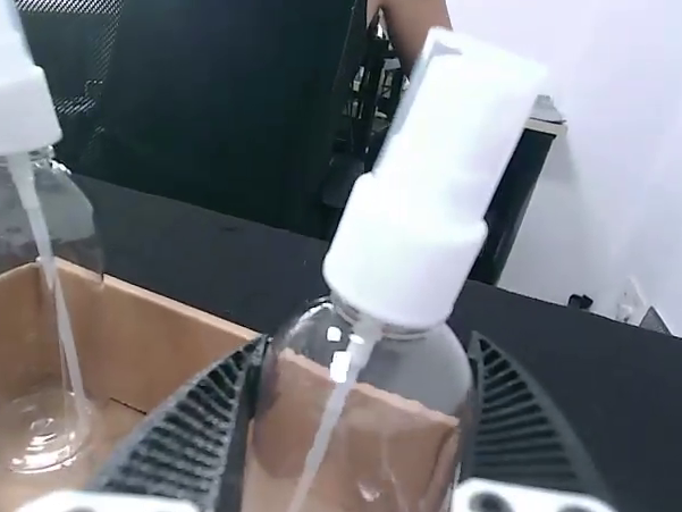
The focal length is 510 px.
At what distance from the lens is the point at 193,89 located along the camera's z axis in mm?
605

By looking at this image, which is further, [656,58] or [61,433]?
[656,58]

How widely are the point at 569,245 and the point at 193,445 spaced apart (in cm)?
149.5

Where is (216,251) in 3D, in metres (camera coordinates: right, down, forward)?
(-0.073, -0.003, 0.301)

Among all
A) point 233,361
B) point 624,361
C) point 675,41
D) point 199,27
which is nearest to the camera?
point 233,361

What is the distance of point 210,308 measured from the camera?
0.256 metres

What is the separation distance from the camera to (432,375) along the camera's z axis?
102mm

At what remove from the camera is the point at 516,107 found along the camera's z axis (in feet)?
0.278

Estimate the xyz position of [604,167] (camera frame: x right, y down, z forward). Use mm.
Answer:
(659, -222, 1313)

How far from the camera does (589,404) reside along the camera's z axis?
0.250 metres

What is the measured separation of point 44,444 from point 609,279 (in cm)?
145.4

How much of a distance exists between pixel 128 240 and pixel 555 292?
1421mm

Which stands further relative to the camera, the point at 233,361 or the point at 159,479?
the point at 233,361

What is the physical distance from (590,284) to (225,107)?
3.846 ft

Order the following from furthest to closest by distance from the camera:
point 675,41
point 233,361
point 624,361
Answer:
1. point 675,41
2. point 624,361
3. point 233,361

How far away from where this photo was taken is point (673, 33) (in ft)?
3.705

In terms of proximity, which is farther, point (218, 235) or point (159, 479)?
point (218, 235)

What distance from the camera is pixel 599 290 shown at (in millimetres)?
1409

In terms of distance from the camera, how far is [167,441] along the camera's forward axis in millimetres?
92

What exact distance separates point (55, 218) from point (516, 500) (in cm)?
12.5

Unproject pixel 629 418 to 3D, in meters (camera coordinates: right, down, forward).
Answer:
(0.135, 0.076, 0.246)

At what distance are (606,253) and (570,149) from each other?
0.288 metres

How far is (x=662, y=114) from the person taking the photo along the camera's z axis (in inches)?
46.53
